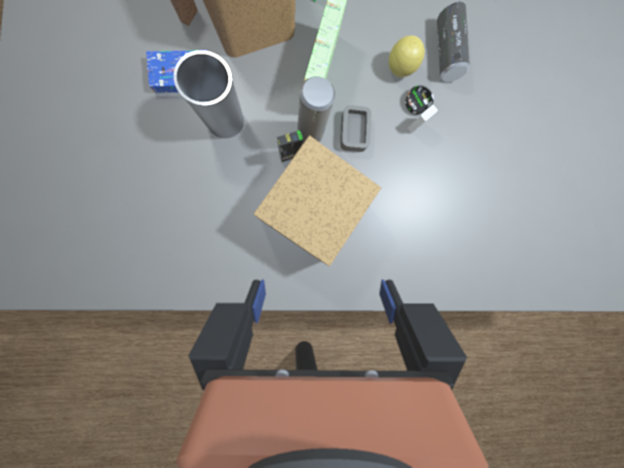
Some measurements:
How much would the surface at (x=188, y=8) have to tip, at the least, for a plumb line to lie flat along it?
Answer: Around 0°.
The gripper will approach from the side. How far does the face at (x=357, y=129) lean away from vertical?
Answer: Around 90°.
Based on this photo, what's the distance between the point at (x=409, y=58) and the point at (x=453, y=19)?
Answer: Around 14 cm.
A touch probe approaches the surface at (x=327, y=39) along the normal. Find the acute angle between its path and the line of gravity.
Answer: Around 0°.
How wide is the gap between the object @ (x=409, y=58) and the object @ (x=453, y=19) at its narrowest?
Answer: Around 5 cm.
